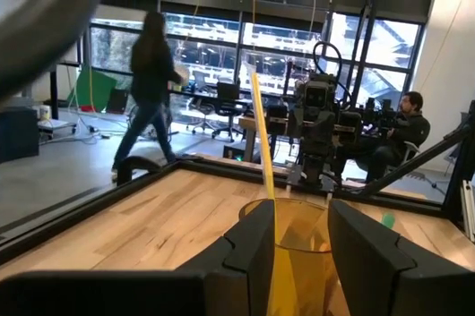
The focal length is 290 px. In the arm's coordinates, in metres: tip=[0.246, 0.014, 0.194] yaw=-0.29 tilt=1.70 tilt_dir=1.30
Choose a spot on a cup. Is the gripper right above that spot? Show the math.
Cup: pixel (306, 286)
Spot straight below the gripper: below the image
Gap right in the image ≈ 0.020 m
Gap up in the image ≈ 0.077 m
Image right, in the arm's axes = (cos(yaw), sin(yaw)) = (cos(-0.29), sin(-0.29)) = (0.958, -0.286)
Image up, in the arm's axes = (-sin(yaw), cos(yaw)) = (0.286, 0.958)
Move = gap right · image right + gap up · image up = 0.020 · (0.958, -0.286) + 0.077 · (0.286, 0.958) = (0.041, 0.068) m
New position = tip + move = (0.246, 0.014) + (0.041, 0.068) = (0.287, 0.082) m
Length of the move = √(0.041² + 0.068²) = 0.079 m
Lined up (within 0.02 m)? 0.079 ≥ 0.02, so no
